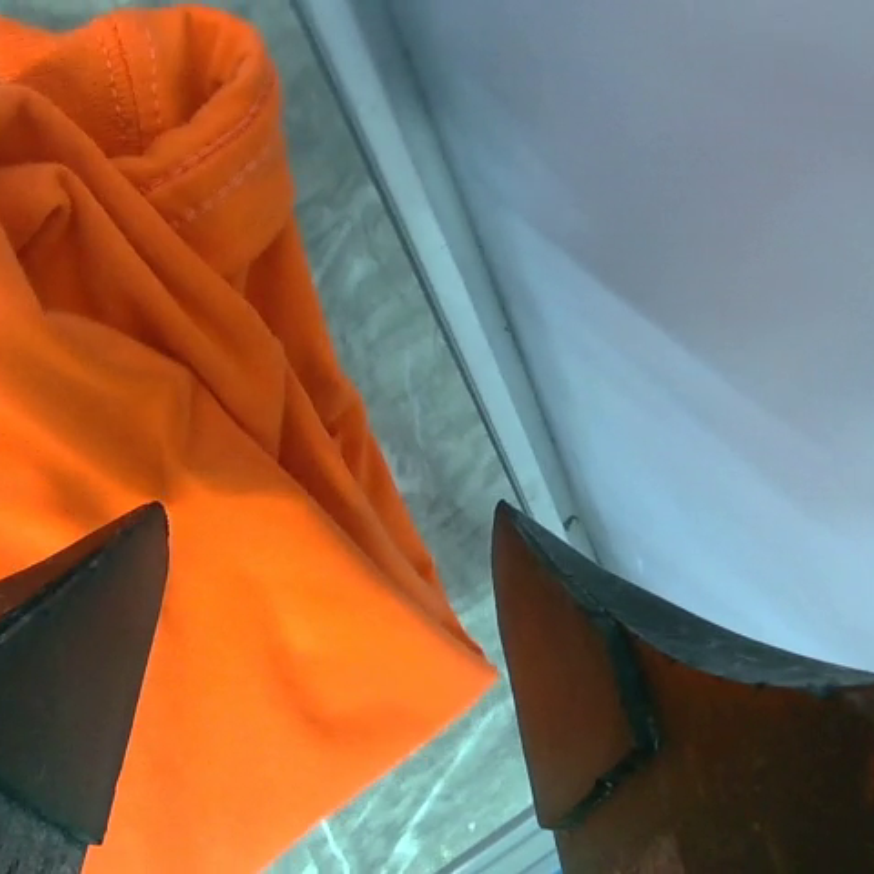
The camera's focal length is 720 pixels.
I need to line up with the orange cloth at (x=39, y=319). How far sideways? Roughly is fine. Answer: 5 cm left.
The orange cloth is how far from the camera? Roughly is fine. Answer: 12 cm.
